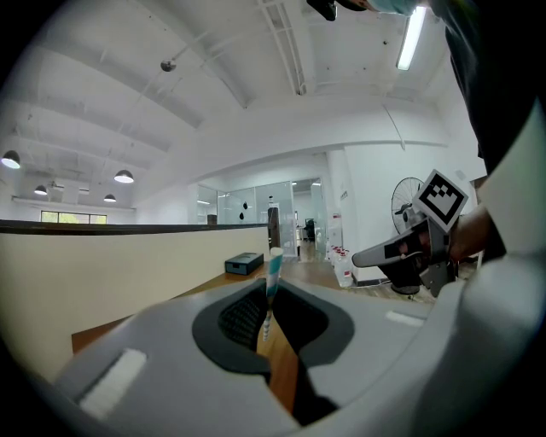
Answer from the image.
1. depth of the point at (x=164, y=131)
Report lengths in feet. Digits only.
7.8
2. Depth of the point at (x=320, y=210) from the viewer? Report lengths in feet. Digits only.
12.3
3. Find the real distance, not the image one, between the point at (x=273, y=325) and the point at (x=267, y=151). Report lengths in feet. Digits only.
7.4
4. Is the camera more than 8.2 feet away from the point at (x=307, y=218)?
yes
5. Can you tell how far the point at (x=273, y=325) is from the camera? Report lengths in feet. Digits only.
0.9
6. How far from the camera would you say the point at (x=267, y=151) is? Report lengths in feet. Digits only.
6.7
